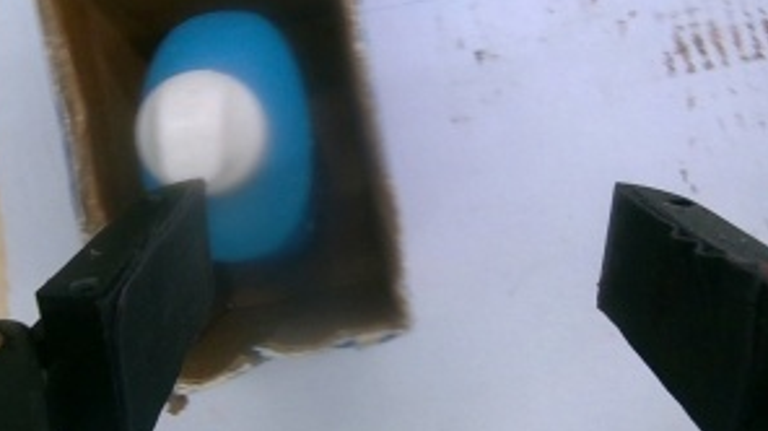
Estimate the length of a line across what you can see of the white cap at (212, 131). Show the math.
Physical span ≈ 3.4 cm
Opposite edges: (138, 114), (267, 145)
Span in the image = √((267 − 138)² + (145 − 114)²) = 133 px
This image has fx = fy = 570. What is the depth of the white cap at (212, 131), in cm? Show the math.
Depth = focal length × physical span / span in the image = 570 × 3.4 / 133 = 14.6 cm
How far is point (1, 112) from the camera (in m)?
0.345
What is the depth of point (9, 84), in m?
0.346
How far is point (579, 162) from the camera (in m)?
0.340
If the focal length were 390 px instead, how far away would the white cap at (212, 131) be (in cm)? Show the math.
Depth = focal length × physical span / span in the image = 390 × 3.4 / 133 = 10.0 cm
